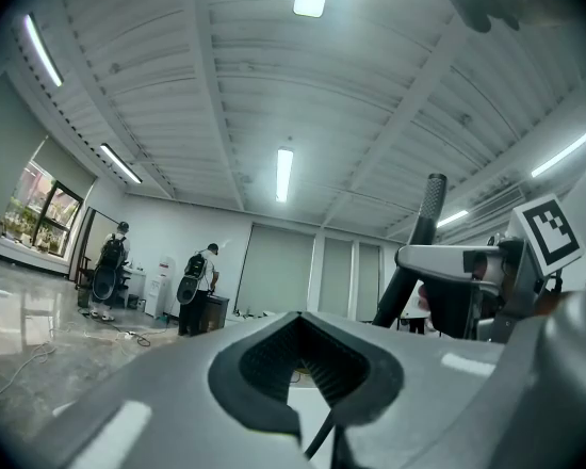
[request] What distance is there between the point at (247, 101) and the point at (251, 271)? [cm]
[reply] 322.2 centimetres.
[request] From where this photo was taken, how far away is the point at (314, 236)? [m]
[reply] 4.089 metres.
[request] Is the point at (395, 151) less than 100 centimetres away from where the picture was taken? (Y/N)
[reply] N.
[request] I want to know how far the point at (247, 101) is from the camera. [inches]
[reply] 57.5 inches.
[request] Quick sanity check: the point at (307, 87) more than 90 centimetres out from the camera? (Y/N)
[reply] Y.
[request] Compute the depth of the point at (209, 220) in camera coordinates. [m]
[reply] 3.721 metres.
